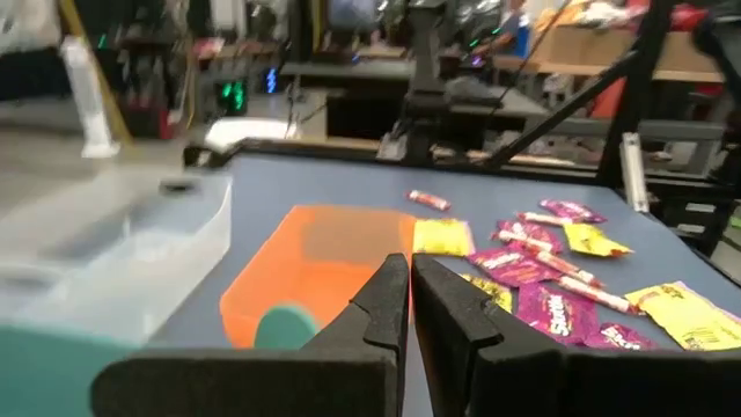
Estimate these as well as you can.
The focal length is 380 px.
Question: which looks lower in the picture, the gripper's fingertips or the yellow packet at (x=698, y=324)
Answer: the yellow packet at (x=698, y=324)

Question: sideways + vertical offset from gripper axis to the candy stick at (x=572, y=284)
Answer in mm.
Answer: right by 198 mm, then down by 149 mm

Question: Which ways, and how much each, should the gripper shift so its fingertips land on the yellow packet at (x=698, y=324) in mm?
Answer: right by 290 mm, then down by 159 mm, then forward by 192 mm

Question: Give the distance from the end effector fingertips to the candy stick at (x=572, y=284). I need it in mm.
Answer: 349 mm

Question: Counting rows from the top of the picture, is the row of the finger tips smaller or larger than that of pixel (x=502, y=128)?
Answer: larger

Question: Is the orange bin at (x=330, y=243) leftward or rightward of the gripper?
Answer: left

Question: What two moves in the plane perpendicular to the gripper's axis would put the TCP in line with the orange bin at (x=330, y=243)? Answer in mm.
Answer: left by 57 mm, then down by 115 mm

